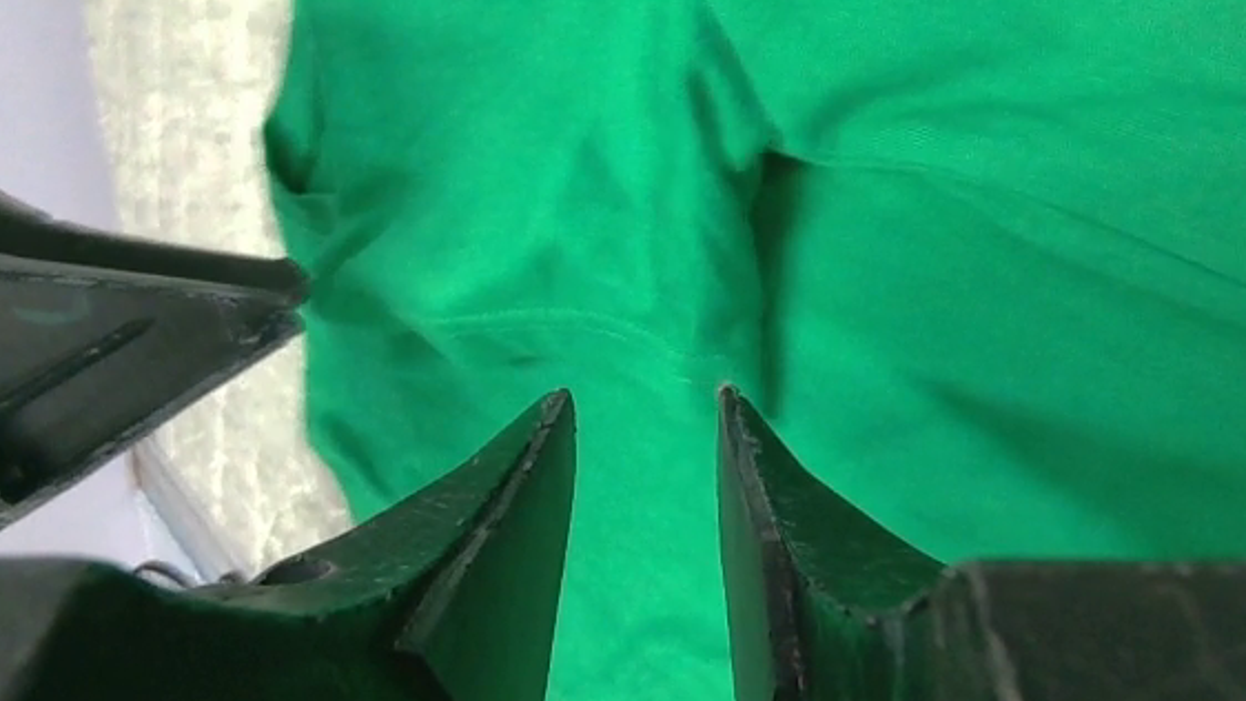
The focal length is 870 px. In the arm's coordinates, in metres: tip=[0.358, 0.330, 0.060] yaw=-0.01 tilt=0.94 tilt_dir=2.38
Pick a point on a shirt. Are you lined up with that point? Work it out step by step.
Shirt: at (945, 47)
Where the gripper would land if lowered straight down: (793, 357)
Gap right in the image: about 0.032 m
Gap up in the image: about 0.060 m
Image right, in the arm's axes = (cos(yaw), sin(yaw)) = (cos(-0.01), sin(-0.01)) = (1.000, -0.010)
Image up, in the arm's axes = (-sin(yaw), cos(yaw)) = (0.010, 1.000)
Move = gap right * image right + gap up * image up = 0.032 * (1.000, -0.010) + 0.060 * (0.010, 1.000) = (0.033, 0.060) m
New position = tip + move = (0.358, 0.330) + (0.033, 0.060) = (0.391, 0.390) m
Length of the move = sqrt(0.033^2 + 0.060^2) = 0.068 m
Lined up (within 0.02 m)? 0.068 >= 0.02, so no
